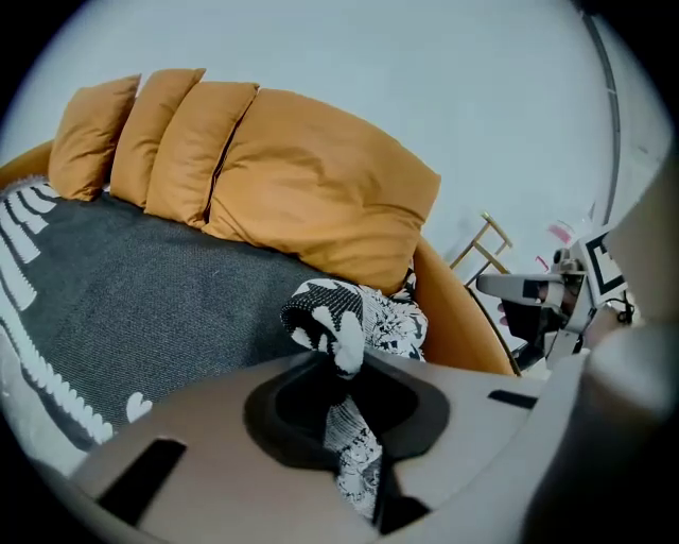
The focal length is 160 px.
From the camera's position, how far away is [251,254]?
11.39 inches

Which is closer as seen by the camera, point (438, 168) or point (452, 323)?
point (452, 323)

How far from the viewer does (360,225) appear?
0.329m

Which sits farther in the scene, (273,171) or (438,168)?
(438,168)

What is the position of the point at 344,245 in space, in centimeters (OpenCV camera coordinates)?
(0.8, -5.2, 33.0)

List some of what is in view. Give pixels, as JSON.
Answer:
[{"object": "blanket", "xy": [337, 313]}]

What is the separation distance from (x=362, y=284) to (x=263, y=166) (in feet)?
1.090

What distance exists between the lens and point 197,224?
27.3cm

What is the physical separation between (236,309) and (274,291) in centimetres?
7.0

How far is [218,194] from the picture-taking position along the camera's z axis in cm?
26.4

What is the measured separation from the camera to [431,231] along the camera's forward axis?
2.071 feet

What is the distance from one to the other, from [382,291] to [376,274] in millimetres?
55

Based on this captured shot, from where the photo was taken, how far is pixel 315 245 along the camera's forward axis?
317 millimetres

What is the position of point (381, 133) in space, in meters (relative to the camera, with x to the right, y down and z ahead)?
(0.088, -0.299, 0.281)

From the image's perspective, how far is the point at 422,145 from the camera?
0.396 m

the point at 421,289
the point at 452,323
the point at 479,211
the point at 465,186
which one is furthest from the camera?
the point at 479,211

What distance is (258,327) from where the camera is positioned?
21.3cm

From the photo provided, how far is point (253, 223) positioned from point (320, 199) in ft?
0.465
